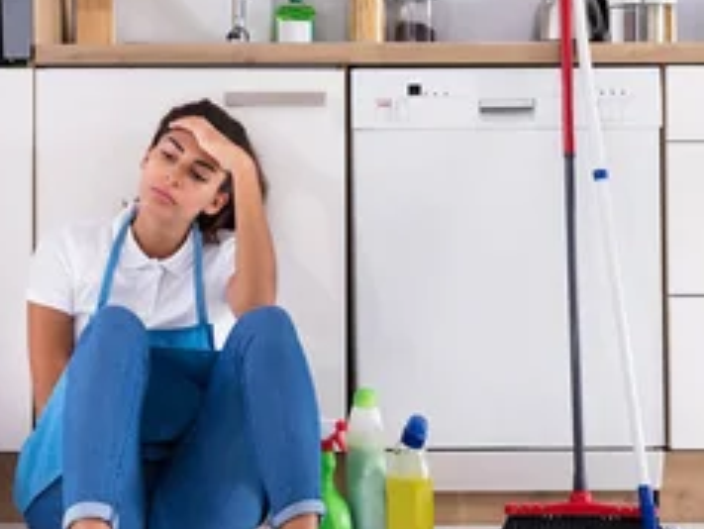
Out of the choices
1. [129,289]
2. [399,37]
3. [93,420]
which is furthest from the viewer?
[399,37]

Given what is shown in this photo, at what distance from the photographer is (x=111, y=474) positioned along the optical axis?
7.62 feet

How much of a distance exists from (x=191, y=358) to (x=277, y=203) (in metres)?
0.58

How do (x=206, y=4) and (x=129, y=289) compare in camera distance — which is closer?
(x=129, y=289)

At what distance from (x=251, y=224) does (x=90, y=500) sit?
25.4 inches

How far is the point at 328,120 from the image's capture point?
3120 mm

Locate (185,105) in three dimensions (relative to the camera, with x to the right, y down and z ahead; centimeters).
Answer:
(-28, -27, 296)

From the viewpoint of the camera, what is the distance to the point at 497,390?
10.3 ft

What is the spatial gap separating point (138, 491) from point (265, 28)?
1.38 meters

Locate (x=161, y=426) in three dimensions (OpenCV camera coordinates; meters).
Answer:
(-0.28, 0.24, 2.60)

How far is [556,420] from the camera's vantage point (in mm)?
3148

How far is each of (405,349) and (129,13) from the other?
1065 mm

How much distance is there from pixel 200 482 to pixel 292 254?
657mm

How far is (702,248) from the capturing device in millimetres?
3135

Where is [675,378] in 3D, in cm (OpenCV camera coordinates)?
(58, 20, 314)

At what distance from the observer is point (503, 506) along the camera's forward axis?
125 inches

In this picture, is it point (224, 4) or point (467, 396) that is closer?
point (467, 396)

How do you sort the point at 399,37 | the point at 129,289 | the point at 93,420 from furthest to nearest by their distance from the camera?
the point at 399,37 → the point at 129,289 → the point at 93,420

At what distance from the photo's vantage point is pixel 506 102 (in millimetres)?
3133

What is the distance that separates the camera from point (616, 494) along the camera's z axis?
3.20 metres

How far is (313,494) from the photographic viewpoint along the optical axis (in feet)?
7.80

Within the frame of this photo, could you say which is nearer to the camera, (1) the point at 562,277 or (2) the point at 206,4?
(1) the point at 562,277

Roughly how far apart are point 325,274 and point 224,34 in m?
0.81
